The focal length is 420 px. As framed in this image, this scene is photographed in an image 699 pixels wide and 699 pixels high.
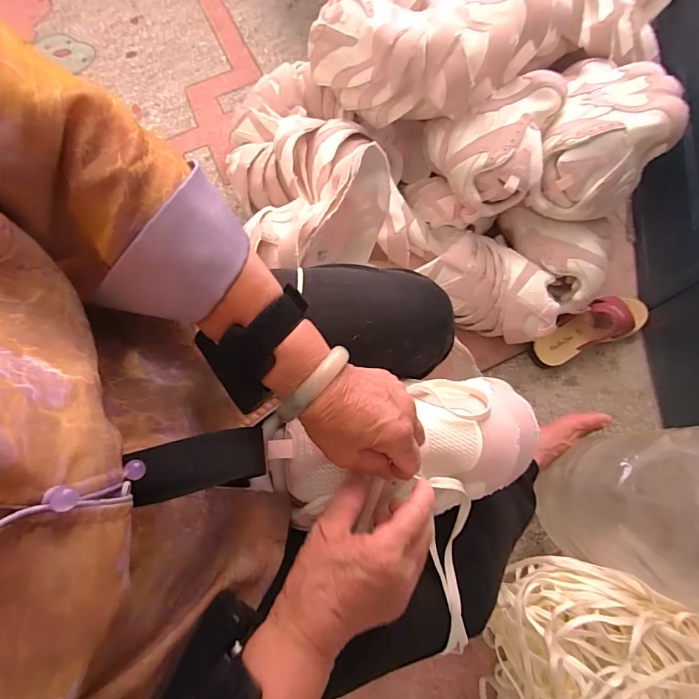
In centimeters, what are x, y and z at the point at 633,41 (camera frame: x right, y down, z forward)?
(48.1, -52.2, 71.1)

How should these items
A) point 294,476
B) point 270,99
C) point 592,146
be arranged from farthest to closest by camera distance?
point 270,99, point 592,146, point 294,476

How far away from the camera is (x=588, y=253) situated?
68.2cm

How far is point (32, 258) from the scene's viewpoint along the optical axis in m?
0.207

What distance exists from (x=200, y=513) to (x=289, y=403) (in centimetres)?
9.9

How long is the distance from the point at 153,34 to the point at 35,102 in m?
1.121

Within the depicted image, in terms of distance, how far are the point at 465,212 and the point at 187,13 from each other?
0.921m

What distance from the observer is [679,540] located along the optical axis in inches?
17.39

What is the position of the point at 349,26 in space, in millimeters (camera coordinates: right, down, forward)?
(1, -516, 670)

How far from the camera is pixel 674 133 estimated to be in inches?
24.35

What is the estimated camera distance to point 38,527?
0.542 ft

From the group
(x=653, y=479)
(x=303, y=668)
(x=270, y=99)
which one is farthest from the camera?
(x=270, y=99)

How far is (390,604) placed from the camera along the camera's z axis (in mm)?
271

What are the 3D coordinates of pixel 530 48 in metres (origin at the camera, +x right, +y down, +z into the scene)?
(0.268, -0.447, 0.623)

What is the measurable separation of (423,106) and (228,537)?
26.54 inches

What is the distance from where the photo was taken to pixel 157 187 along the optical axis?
0.229m

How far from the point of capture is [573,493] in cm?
59.1

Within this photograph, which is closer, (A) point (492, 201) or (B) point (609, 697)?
(B) point (609, 697)

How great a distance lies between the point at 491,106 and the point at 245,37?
71.3 centimetres

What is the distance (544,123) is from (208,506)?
2.444 feet

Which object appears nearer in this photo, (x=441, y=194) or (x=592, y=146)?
(x=592, y=146)

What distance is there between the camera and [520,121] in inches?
24.78
